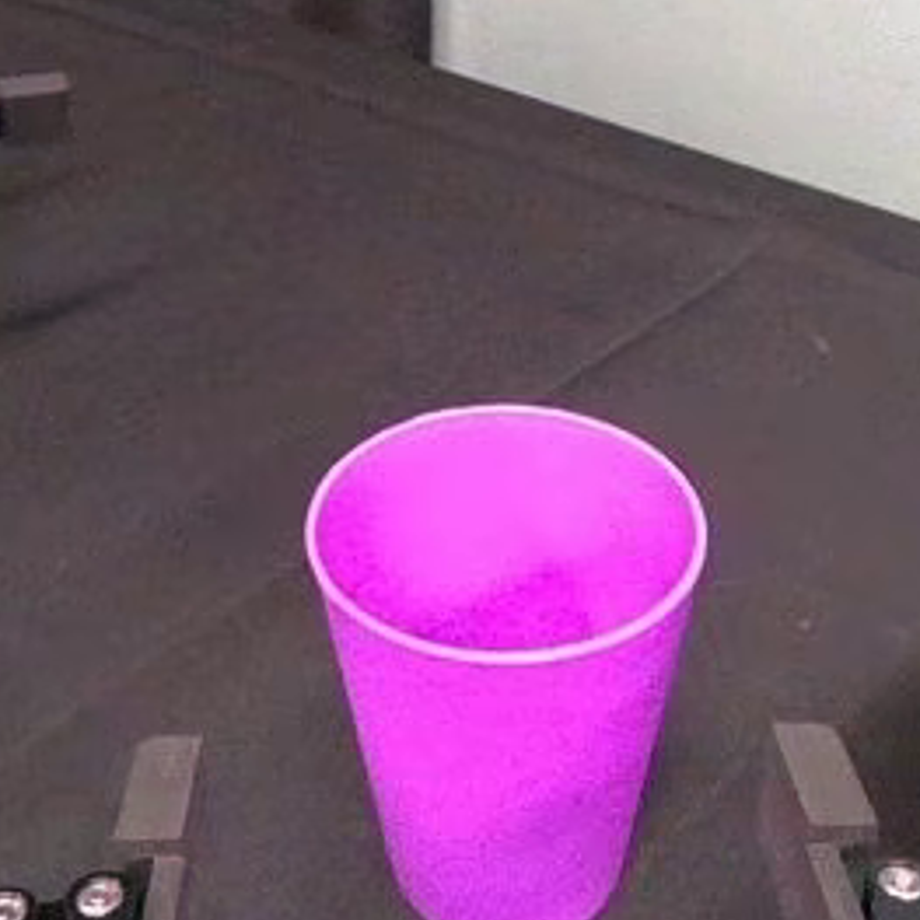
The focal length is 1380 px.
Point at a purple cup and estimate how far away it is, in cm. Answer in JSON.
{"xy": [505, 557], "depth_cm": 26.0}
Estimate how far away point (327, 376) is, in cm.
40.9
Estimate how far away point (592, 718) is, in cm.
20.6
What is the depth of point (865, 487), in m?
0.354
